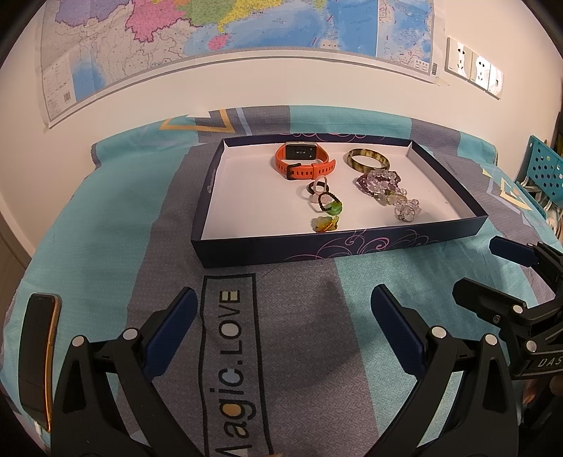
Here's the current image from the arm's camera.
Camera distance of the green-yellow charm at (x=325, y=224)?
Estimated at 18.3 centimeters.

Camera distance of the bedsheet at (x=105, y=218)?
Estimated at 20.1 centimeters.

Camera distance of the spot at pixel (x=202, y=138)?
Estimated at 35.5 centimeters.

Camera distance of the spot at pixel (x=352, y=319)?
Estimated at 13.2 centimeters.

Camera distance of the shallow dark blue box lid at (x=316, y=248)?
Estimated at 15.5 centimeters.

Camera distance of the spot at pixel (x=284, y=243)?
Estimated at 14.7 centimeters.

